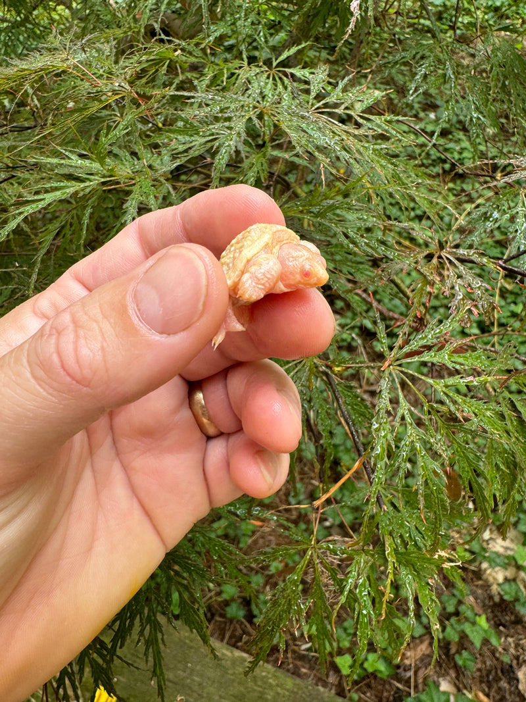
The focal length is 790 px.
### Any idea how far the turtle shell at column 252, row 248 is from the gold wedding ring at column 201, row 411? (in metres)
About 0.057m.

### Which one is closer up, the gold wedding ring or the turtle shell?
The turtle shell.

